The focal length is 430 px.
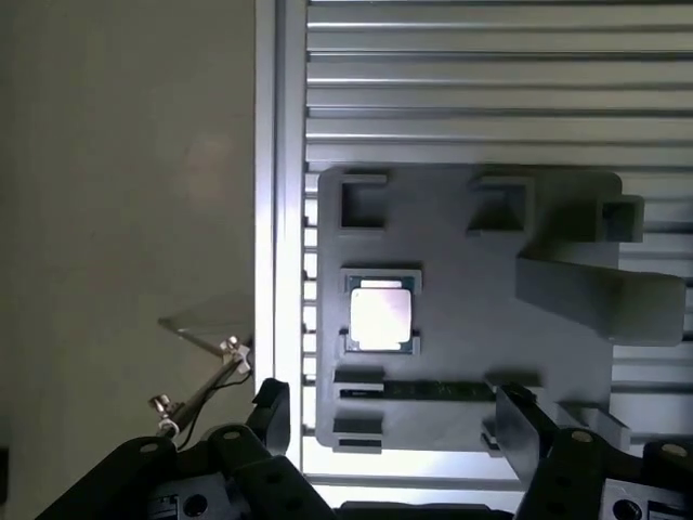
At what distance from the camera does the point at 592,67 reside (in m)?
0.299

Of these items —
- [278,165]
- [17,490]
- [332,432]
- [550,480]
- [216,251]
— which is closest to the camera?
[550,480]

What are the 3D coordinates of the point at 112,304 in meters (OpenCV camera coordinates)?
(-0.655, 0.112, 1.187)

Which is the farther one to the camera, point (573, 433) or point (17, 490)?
point (17, 490)

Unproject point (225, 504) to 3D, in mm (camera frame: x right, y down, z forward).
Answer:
(-26, 51, 91)

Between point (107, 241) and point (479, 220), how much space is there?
115.8 centimetres

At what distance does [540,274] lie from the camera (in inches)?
10.04

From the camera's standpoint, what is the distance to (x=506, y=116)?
0.993 feet

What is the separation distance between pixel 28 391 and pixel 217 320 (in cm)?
60.4

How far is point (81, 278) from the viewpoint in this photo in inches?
46.78

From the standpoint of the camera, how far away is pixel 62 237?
1185 mm

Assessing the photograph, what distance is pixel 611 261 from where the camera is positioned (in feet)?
0.992

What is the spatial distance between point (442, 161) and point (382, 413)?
0.187m

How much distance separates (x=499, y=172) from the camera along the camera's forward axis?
304mm

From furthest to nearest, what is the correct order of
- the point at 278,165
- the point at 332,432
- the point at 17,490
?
the point at 17,490, the point at 278,165, the point at 332,432

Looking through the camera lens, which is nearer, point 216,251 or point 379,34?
point 379,34

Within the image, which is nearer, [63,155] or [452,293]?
[452,293]

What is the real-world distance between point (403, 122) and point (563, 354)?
0.203 m

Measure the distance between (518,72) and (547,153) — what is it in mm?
61

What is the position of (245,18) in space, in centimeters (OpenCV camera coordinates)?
(-27.0, -65.9, 113.3)

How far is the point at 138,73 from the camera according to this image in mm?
1150

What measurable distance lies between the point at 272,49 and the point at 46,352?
4.193 ft

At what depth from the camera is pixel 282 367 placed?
0.321 m
